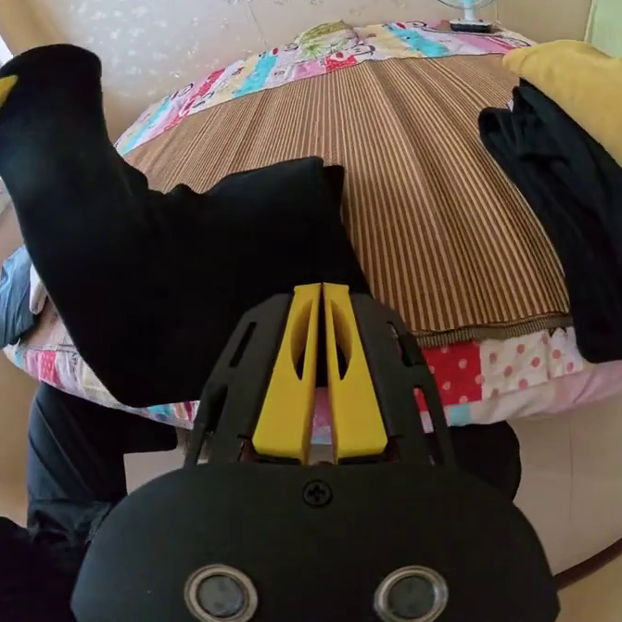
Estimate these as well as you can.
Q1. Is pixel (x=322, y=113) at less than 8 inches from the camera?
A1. No

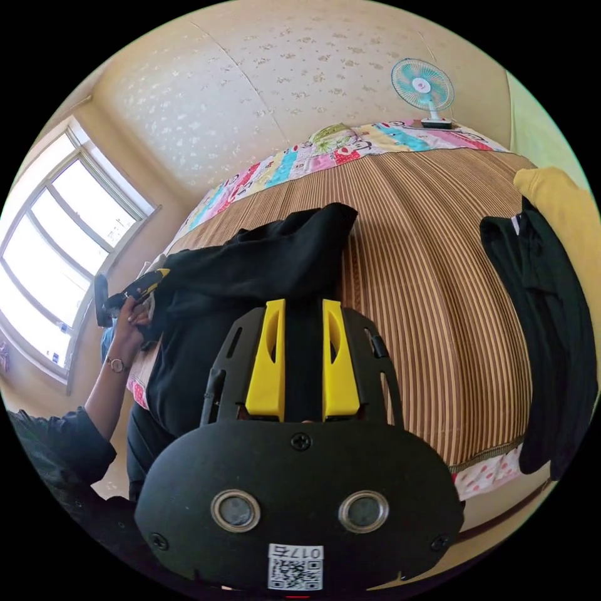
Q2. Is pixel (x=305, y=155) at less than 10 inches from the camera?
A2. No

